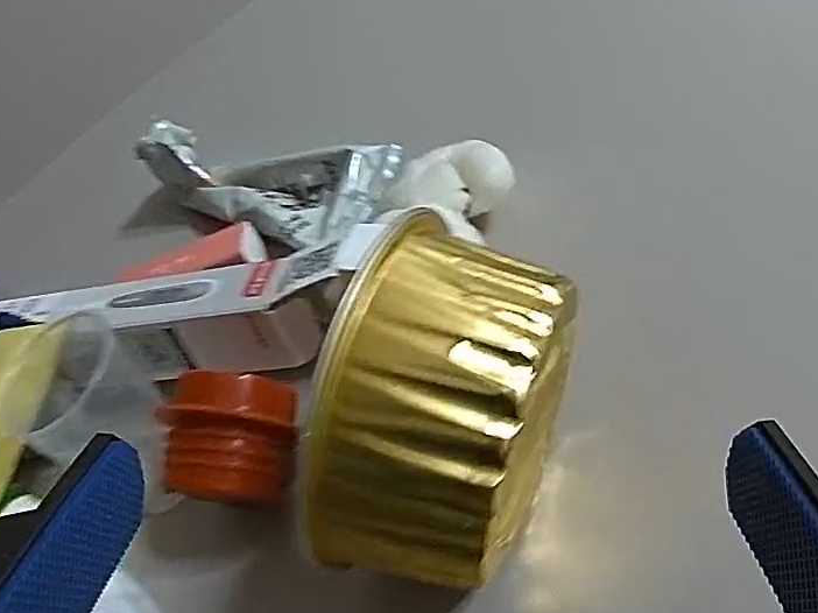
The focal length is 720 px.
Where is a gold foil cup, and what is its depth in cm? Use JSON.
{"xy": [439, 378], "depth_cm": 11.8}
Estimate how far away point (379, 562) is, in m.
0.12
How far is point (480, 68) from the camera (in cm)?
31.8
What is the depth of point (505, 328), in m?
0.13
